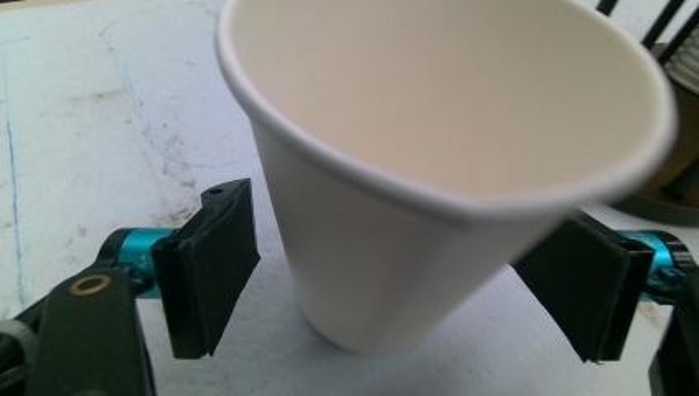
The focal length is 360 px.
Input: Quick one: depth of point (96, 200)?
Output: I'd estimate 146 millimeters.
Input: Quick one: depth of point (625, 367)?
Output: I'd estimate 116 millimeters.
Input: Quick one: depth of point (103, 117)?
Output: I'd estimate 180 millimeters.
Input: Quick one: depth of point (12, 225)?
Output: I'd estimate 136 millimeters.
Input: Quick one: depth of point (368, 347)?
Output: I'd estimate 105 millimeters.
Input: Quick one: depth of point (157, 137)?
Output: I'd estimate 174 millimeters.
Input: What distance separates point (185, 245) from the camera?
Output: Roughly 66 millimeters.
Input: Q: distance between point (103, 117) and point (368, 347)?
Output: Roughly 173 millimeters in a straight line.
